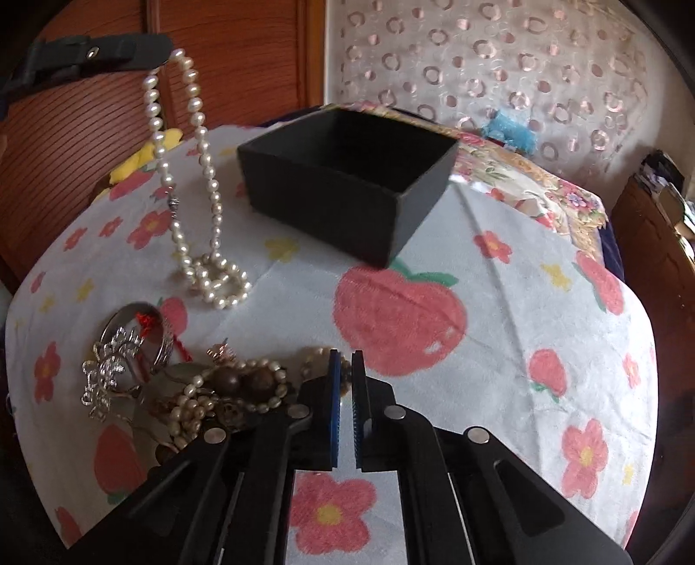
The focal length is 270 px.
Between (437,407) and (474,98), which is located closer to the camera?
(437,407)

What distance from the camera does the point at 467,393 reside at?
122mm

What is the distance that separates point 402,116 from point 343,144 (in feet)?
3.838

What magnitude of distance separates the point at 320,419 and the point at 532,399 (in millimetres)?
123

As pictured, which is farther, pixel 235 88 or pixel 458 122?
pixel 458 122

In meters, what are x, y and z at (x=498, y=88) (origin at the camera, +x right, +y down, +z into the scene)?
(1.023, -1.376, 1.185)

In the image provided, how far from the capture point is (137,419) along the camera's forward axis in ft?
0.310

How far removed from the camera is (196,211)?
207 millimetres

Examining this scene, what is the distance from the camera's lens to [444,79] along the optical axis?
52.23 inches

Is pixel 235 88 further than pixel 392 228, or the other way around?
pixel 235 88

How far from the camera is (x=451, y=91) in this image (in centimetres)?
137.1

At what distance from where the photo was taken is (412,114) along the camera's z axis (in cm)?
116.0

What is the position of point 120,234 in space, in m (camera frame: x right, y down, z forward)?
(-0.227, -0.059, 0.193)

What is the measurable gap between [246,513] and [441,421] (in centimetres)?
10.2

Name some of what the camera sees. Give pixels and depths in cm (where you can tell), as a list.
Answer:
- black box [348, 191]: 13.6 cm
- strawberry-print cloth [543, 304]: 15.6 cm
- silver bangle [130, 343]

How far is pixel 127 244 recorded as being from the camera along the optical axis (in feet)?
0.601

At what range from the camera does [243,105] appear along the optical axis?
816 millimetres

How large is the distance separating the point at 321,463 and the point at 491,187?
36.47 inches
